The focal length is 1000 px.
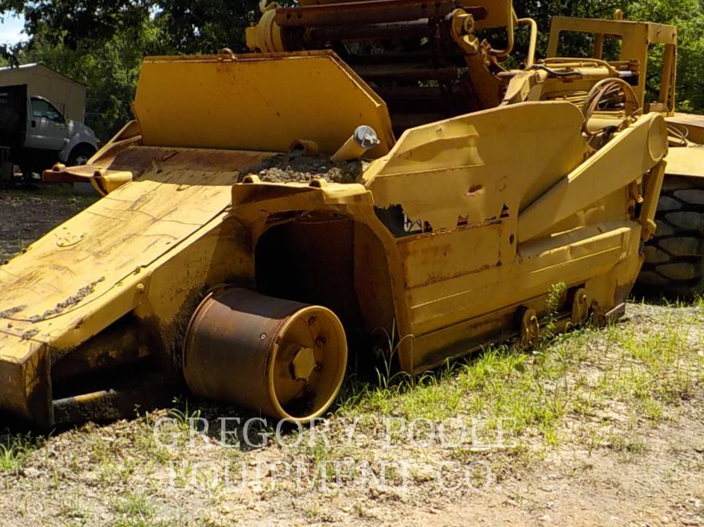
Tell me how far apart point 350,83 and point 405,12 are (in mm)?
992

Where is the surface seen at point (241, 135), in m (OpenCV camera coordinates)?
(-0.61, -0.70, 5.47)

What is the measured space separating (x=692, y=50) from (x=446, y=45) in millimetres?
22166

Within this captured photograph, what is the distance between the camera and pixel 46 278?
4.56 meters

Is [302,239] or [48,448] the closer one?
[48,448]

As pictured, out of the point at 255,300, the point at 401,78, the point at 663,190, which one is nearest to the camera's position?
the point at 255,300

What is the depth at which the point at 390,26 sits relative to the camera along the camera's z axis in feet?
18.9

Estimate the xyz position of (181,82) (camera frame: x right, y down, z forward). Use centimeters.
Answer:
(-96, -102, 560)

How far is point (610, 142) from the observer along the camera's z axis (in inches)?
253

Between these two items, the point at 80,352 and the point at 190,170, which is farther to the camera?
the point at 190,170

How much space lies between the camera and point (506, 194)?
545 cm

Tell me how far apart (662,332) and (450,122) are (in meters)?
2.63

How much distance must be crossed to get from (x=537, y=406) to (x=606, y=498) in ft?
3.43

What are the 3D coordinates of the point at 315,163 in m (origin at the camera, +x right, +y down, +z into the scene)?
(-0.18, -0.48, 4.83)

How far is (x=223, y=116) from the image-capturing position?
551 centimetres

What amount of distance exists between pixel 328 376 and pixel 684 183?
4346mm

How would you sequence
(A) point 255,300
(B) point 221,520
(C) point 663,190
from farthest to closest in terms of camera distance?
(C) point 663,190 → (A) point 255,300 → (B) point 221,520

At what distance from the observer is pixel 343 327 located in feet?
16.8

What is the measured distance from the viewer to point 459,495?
3.95 meters

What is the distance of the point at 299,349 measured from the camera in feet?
14.9

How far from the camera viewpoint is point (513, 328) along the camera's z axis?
5.86m

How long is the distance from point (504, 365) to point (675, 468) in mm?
1410

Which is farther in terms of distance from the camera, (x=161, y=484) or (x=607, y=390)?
(x=607, y=390)
